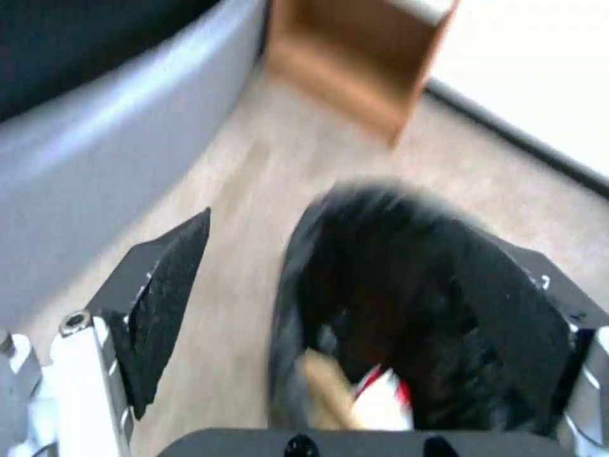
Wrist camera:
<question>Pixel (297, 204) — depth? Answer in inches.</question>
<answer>25.9 inches</answer>
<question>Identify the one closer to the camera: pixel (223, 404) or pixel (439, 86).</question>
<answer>Pixel (223, 404)</answer>
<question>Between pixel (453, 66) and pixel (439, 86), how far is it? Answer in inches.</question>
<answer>2.3 inches</answer>
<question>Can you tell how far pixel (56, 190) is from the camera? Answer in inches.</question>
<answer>15.2 inches</answer>
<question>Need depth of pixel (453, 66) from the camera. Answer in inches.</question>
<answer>38.5 inches</answer>
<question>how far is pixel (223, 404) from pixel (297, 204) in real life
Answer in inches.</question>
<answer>13.0 inches</answer>
